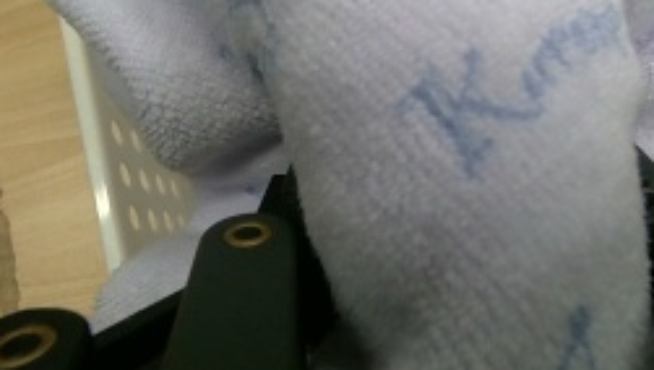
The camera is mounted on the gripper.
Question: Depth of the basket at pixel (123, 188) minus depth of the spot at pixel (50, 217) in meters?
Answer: -0.074

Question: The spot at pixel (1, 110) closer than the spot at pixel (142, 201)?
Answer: No.

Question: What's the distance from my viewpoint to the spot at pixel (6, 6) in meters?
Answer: 0.282

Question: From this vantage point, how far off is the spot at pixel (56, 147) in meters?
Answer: 0.273

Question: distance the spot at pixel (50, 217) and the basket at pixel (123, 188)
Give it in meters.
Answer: 0.093

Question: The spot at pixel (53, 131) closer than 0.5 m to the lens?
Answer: Yes.

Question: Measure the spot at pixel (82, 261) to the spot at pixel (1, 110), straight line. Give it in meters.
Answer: 0.080

